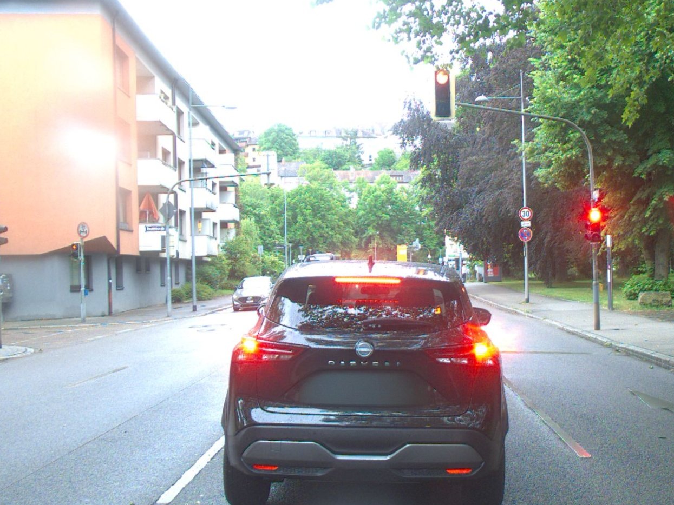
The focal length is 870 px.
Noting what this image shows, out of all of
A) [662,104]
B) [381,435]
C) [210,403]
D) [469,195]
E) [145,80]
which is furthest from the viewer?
[469,195]

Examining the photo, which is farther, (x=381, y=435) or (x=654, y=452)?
(x=654, y=452)

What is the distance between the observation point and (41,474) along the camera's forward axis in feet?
23.2

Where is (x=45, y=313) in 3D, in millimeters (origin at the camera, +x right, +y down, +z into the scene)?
(-11098, 2240, 34429)

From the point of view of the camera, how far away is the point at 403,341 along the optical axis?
16.8 ft

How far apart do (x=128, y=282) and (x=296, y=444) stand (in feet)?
115

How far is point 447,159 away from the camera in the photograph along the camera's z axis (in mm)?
63645

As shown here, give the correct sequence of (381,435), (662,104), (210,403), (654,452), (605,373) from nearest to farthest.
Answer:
(381,435) → (654,452) → (210,403) → (605,373) → (662,104)

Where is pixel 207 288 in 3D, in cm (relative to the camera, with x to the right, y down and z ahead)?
(-760, 208, 5232)

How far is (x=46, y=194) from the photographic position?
34258mm

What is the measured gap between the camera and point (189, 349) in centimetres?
1911

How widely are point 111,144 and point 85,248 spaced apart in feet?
13.2

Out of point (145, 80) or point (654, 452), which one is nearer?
point (654, 452)

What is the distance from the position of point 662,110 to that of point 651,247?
5.54 meters

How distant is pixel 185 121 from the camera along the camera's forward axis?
52.3 metres

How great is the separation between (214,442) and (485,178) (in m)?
51.3

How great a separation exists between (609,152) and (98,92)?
19.5 metres

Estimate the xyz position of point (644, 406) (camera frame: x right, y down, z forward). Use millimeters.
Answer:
(3675, 1764, 10187)

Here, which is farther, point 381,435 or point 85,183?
point 85,183

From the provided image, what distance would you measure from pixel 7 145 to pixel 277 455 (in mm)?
31909

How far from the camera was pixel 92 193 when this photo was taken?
3426cm

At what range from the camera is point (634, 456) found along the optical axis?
7.34 m

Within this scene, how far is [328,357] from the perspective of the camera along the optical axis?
514 centimetres
